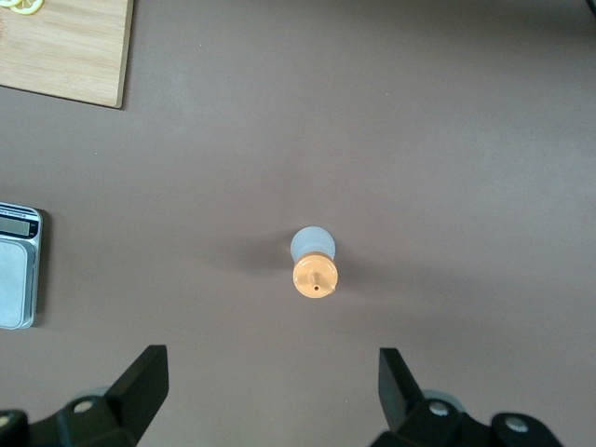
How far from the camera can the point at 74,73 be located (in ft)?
1.746

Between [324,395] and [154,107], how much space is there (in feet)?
1.814

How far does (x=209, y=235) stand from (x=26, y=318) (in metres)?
0.328

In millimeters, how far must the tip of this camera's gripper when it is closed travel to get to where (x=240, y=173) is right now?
435

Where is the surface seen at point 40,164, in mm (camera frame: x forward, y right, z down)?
(569, -415, -97)

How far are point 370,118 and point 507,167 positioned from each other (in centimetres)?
22.8

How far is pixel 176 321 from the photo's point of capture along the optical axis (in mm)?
608

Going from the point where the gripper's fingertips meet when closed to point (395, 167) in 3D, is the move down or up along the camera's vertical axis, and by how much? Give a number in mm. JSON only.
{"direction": "up", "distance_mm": 150}

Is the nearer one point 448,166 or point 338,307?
point 448,166

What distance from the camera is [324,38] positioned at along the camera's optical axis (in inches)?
21.03

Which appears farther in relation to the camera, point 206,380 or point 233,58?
point 206,380

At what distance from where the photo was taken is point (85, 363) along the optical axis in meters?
0.622

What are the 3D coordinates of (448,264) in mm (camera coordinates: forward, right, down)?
(585, 241, 63)

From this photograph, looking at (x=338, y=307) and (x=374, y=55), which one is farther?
(x=338, y=307)

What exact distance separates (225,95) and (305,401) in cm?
52.8

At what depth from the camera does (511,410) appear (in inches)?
24.56

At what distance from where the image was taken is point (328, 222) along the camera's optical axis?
0.577 meters

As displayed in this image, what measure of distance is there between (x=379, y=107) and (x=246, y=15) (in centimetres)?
24.1

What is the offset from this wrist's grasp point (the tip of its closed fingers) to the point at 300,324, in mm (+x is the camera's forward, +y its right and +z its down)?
(441, 11, 107)

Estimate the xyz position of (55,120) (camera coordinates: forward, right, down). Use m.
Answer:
(0.558, -0.383, -0.164)

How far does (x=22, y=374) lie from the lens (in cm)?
62.7

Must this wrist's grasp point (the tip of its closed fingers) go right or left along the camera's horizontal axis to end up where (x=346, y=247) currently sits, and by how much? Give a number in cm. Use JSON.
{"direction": "right", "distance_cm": 8.6}

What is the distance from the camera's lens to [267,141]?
1.833ft

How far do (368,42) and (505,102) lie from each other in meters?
0.228

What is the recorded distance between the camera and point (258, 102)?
1.804 ft
